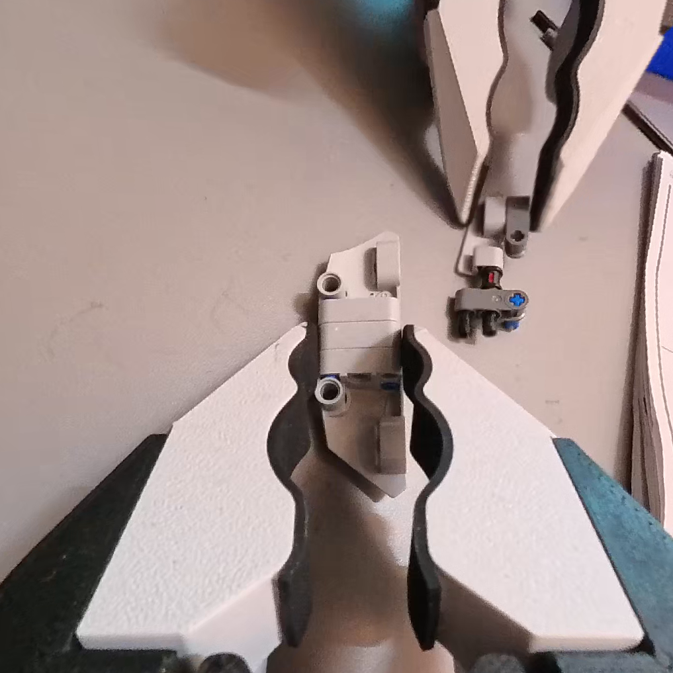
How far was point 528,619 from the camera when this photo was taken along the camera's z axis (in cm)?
6.1

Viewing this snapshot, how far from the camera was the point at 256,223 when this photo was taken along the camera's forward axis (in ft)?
0.556

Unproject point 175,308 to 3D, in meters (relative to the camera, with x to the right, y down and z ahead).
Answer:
(-0.044, -0.007, 0.151)

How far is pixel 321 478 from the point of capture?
14.5cm

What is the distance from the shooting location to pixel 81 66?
0.171 metres

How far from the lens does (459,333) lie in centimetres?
17.7

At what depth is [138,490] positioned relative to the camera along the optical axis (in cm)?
8.2

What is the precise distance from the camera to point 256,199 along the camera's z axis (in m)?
0.172

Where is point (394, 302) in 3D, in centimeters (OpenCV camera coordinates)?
(1.6, -0.8, 15.0)

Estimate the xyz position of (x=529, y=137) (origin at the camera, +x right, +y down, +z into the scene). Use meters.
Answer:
(0.080, -0.080, 0.224)

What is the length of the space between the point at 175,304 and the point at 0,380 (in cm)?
4.5

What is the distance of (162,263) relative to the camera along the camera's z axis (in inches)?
6.09

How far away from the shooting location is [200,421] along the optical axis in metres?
0.097
